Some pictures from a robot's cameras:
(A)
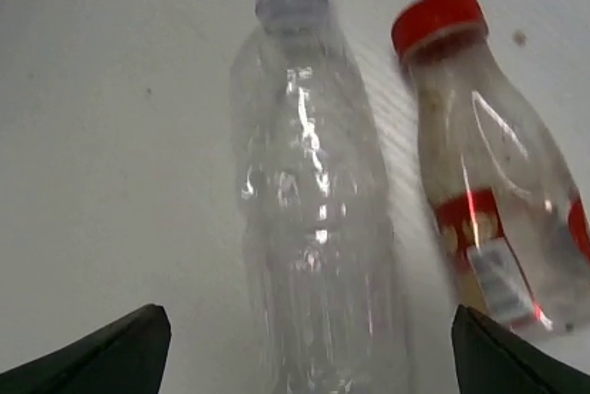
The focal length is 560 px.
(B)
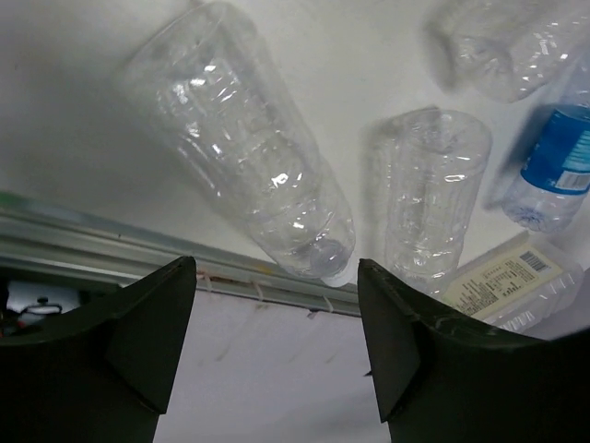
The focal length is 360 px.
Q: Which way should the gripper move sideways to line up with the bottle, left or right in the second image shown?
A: Left
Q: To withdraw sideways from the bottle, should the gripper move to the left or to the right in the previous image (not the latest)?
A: Left
